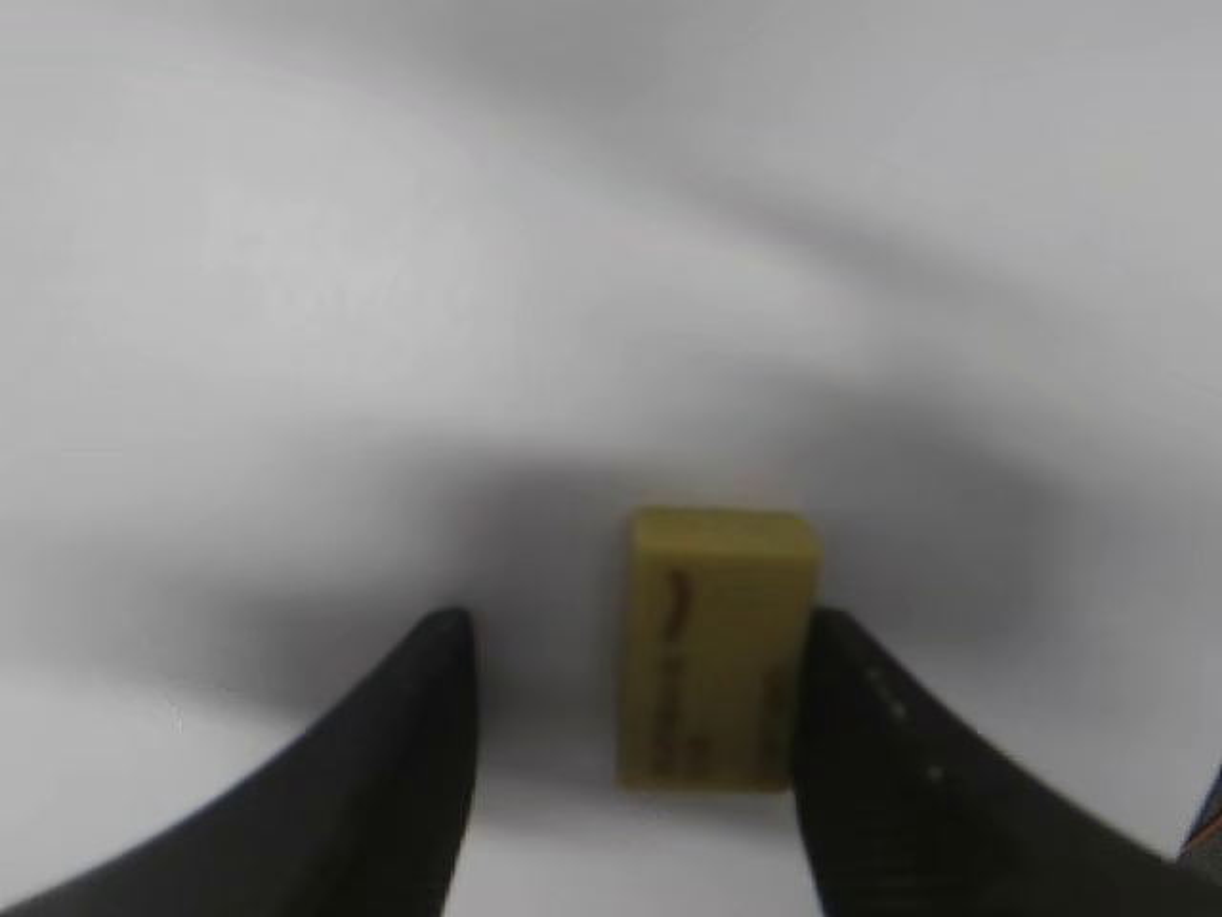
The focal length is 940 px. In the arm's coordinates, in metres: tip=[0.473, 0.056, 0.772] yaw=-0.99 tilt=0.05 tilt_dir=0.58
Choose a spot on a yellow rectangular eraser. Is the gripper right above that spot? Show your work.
Yellow rectangular eraser: pixel (722, 577)
Where the gripper would land: (632, 701)
Offset right in the picture ≈ 0.010 m
Offset up in the picture ≈ 0.022 m
Picture right, in the arm's axes = (cos(yaw), sin(yaw)) = (cos(-0.99), sin(-0.99)) = (0.549, -0.836)
Picture up, in the arm's axes = (-sin(yaw), cos(yaw)) = (0.836, 0.549)
Move = offset right · picture right + offset up · picture up = 0.010 · (0.549, -0.836) + 0.022 · (0.836, 0.549) = (0.024, 0.004) m
Goal = tip + move = (0.473, 0.056) + (0.024, 0.004) = (0.497, 0.060) m
Length of the move = √(0.024² + 0.004²) = 0.024 m
Lined up (within 0.02 m)? 0.024 ≥ 0.02, so no
